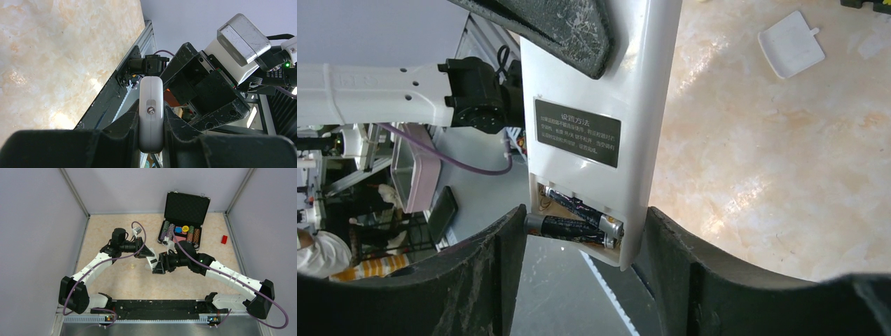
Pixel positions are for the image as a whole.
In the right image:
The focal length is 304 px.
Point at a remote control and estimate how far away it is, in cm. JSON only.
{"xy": [644, 105], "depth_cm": 8.8}
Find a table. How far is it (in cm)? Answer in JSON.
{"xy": [752, 153], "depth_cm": 28.6}
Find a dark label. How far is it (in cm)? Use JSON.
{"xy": [577, 132], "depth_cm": 10.5}
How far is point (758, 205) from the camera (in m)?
0.286
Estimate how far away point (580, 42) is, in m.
0.083
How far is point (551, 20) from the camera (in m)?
0.084
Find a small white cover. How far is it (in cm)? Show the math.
Location: (790, 43)
Edge pixels: (779, 21), (807, 68)
Apparent span = sqrt((807 - 779)**2 + (68 - 21)**2) = 55 px
Actual span ~ 4.8 cm
Distance = focal length * actual span / apparent span = 304 * 4.8 / 55 = 26.5 cm
